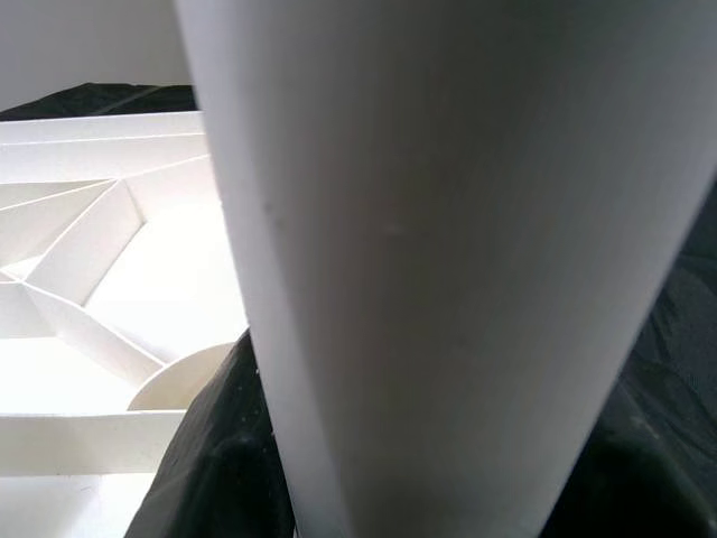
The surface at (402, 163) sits 2 inches from the camera.
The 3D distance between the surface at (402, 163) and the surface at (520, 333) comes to 1 inch.
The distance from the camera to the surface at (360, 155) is 2 inches.
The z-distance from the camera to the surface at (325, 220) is 2 inches.
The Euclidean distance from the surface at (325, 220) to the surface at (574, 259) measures 1 inch.
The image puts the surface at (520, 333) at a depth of 2 inches.
